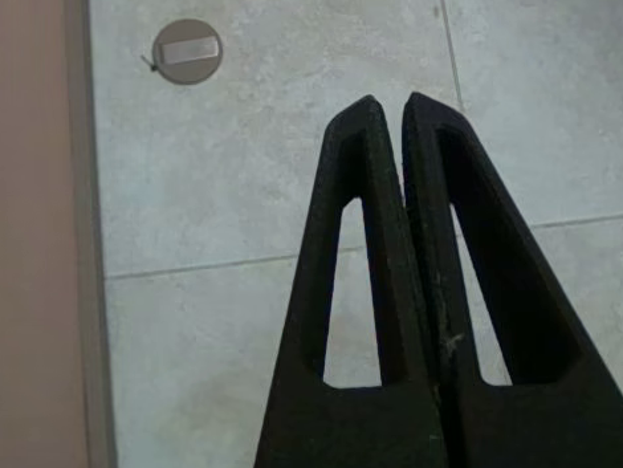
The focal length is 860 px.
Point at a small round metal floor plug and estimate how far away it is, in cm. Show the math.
Position in the image: (184, 61)
Edge pixels: (163, 75), (211, 27)
Size in pixels = √((211 - 163)² + (75 - 27)²) = 68 px
True size ≈ 5.8 cm
Distance from the camera = focal length · true size / size in pixels = 860 · 5.8 / 68 = 73.4 cm
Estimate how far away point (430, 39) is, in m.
0.733
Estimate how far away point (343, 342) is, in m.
0.694
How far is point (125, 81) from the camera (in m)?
0.728
